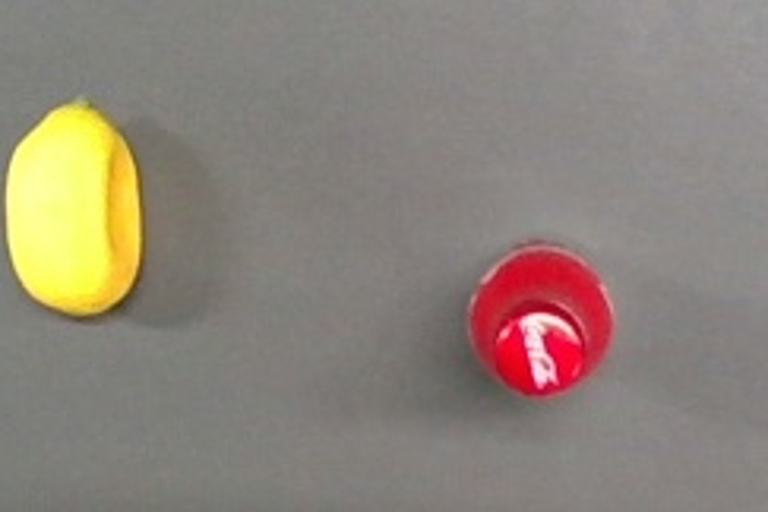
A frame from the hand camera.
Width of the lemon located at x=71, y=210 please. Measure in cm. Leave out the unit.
5.4
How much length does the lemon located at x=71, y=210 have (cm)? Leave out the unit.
8.8
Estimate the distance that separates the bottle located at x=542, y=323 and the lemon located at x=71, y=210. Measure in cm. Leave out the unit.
23.2
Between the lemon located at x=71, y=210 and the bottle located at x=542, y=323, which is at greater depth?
lemon
